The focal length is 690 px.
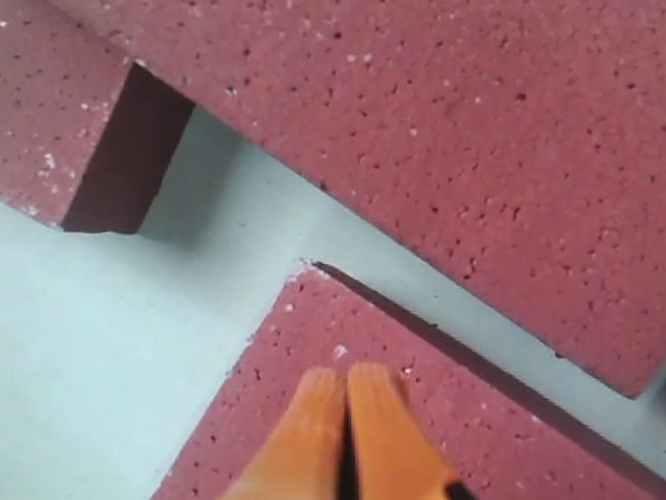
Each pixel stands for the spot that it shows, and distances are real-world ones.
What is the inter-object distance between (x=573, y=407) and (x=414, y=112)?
0.407 feet

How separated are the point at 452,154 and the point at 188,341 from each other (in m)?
0.136

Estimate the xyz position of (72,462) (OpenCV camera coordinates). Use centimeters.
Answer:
(-9.9, 8.1, 27.2)

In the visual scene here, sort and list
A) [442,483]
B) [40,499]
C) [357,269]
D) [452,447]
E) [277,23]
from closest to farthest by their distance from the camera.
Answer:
1. [442,483]
2. [277,23]
3. [452,447]
4. [357,269]
5. [40,499]

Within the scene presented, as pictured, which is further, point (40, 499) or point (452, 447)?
point (40, 499)

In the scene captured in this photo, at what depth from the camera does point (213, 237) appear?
26.0 cm

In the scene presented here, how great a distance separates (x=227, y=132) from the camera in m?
0.259

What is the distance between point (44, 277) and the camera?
27.4 cm

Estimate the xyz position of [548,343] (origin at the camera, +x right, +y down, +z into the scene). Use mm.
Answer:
(55, 24, 178)

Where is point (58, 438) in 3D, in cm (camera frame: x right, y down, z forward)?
(-10.5, 7.2, 27.3)

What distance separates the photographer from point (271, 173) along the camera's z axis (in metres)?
0.256

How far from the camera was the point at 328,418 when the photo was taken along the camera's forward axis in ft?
0.313

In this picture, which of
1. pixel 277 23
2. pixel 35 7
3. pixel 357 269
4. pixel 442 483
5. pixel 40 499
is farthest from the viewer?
pixel 40 499

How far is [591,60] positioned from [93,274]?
0.193 m

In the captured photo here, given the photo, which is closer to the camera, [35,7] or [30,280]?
[35,7]

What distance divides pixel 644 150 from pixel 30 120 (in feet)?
0.583

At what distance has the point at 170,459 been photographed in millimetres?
263

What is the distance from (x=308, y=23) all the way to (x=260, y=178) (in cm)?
9.7

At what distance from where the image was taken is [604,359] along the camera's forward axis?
0.177m

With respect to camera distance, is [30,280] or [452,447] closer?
[452,447]

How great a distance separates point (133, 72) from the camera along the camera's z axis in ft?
0.706

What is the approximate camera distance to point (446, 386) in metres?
0.193

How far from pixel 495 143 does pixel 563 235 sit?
1.13 inches
